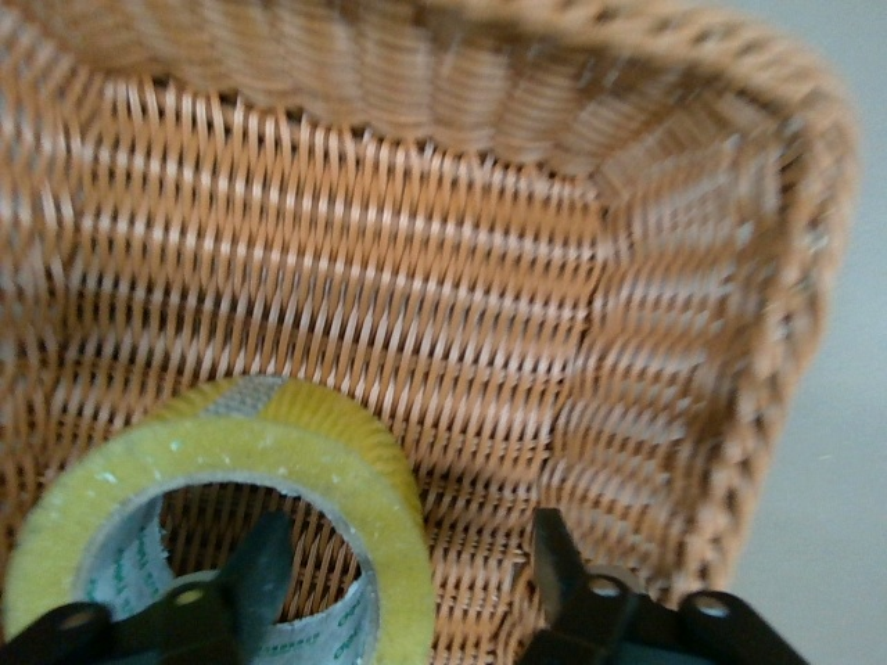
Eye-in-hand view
The tape is located 6 cm from the end effector's fingertips.
Seen from the wrist camera, the basket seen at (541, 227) sits off the gripper axis vertically, at 9 cm up.
The distance between the lens and the basket is 18 cm.
The side offset from the fingertips to the basket works out to 4 cm right.
